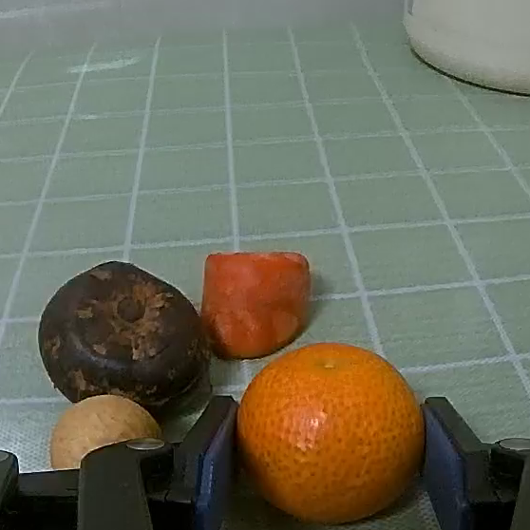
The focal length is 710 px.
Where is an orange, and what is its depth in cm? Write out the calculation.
Location: (329, 420)
Opposite edges: (285, 354), (375, 512)
Span in pixels = √((375 − 285)² + (512 − 354)²) = 182 px
Physical span ≈ 3.4 cm
Depth = focal length × physical span / span in pixels = 710 × 3.4 / 182 = 13.3 cm
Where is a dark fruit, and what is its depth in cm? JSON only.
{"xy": [118, 331], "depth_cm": 16.4}
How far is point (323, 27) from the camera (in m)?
0.413
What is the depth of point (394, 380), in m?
0.133
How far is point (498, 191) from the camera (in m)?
0.264
